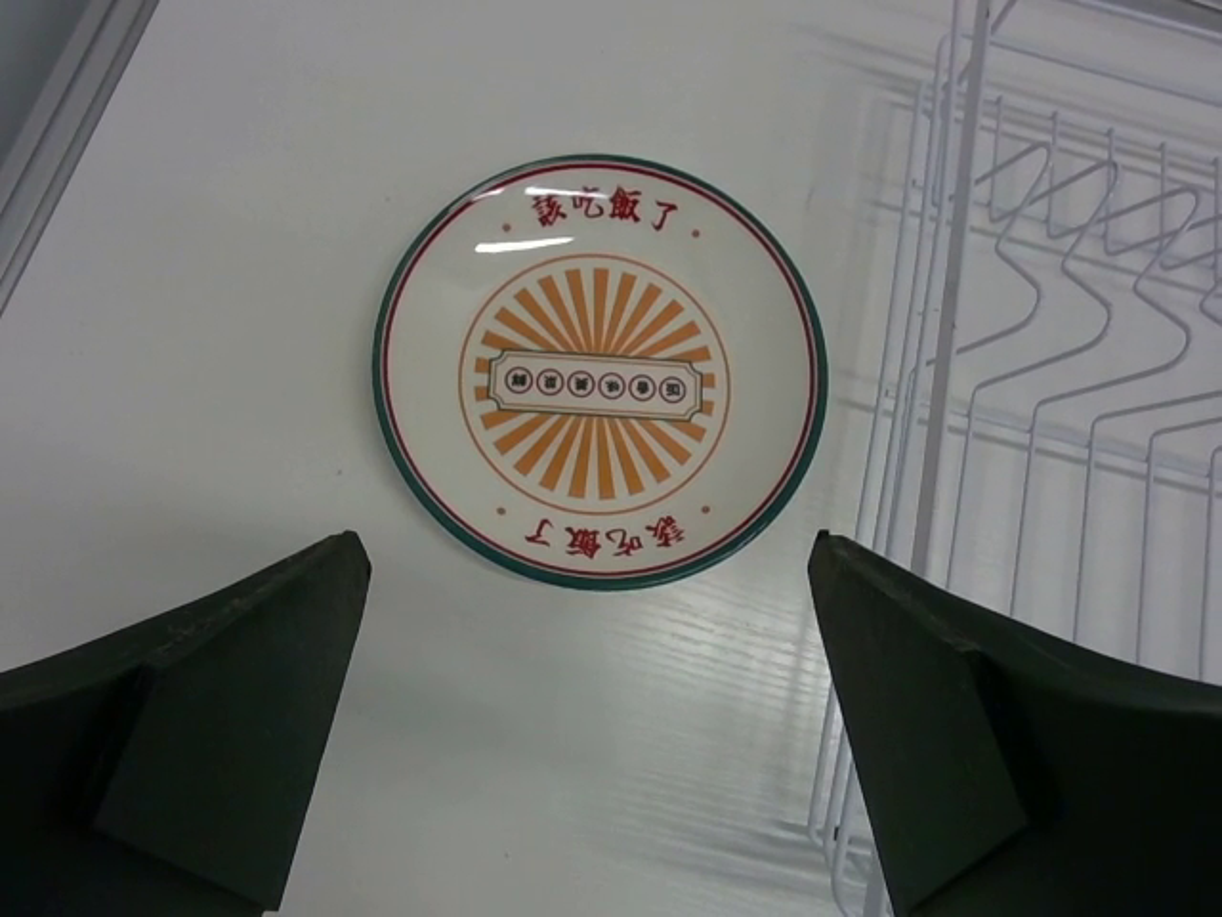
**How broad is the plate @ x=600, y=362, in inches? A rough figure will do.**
Around 8 in, I'd say.

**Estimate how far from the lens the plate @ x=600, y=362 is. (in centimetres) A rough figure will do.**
It's 34 cm away.

